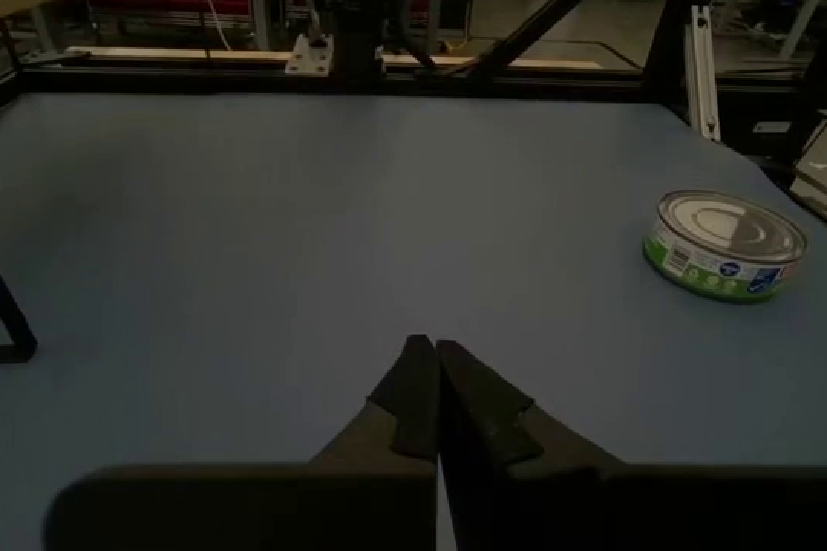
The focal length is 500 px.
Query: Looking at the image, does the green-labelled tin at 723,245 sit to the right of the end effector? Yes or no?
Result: Yes.
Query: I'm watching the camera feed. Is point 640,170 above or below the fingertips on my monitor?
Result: Above.
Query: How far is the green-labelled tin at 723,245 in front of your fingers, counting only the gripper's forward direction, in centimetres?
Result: 18.4
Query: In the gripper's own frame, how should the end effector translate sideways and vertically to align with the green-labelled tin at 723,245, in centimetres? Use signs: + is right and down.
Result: [18.1, 2.5]
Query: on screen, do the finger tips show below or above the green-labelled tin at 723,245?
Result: Below.
